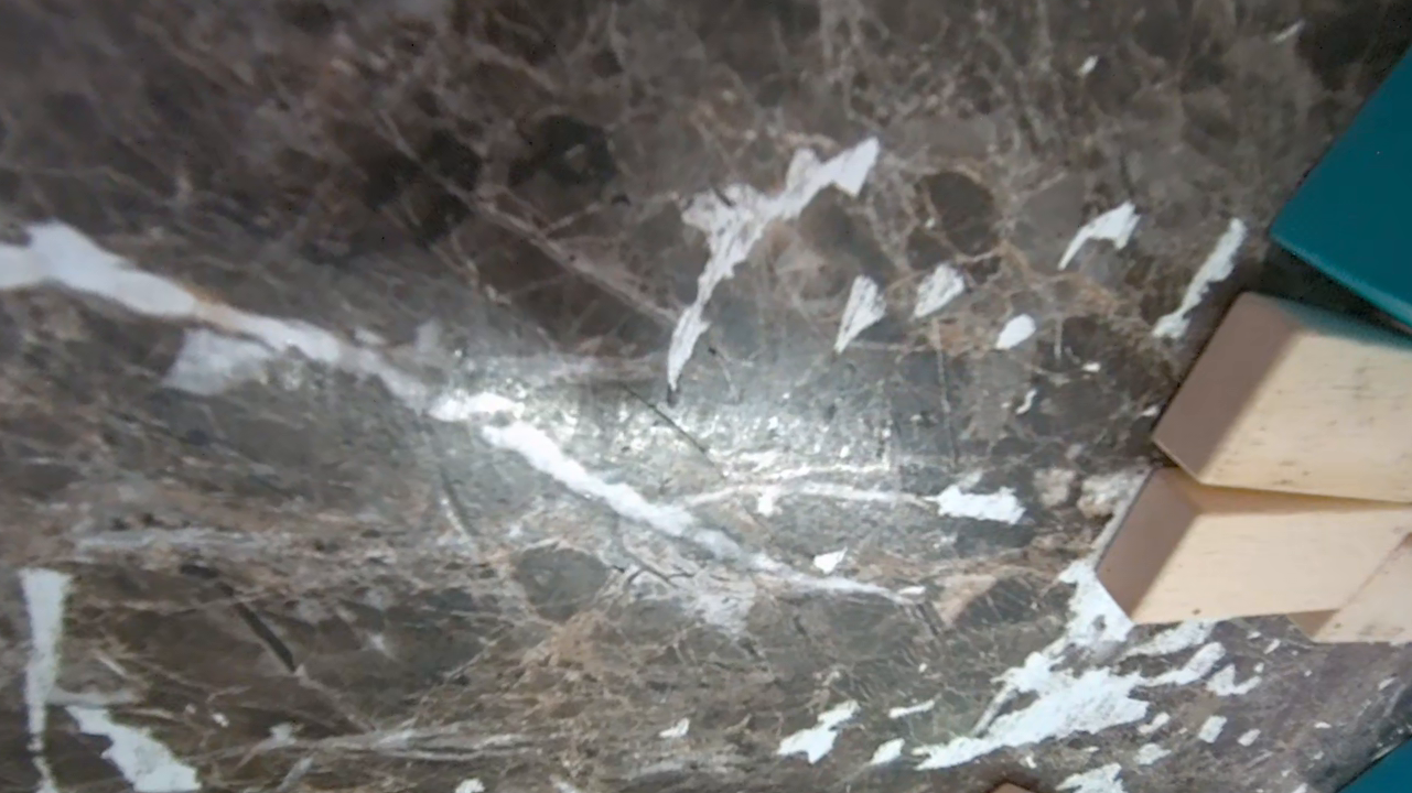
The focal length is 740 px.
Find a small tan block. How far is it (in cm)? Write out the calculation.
Location: (1319, 405)
Edge pixels: (1305, 494), (1362, 322)
Span in pixels = sqrt((1362 - 1305)^2 + (494 - 322)^2) = 181 px
True span: about 3.2 cm
Depth = focal length * true span / span in pixels = 740 * 3.2 / 181 = 13.1 cm
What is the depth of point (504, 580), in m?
0.128
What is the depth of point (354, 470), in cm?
11.0
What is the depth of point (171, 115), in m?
0.080
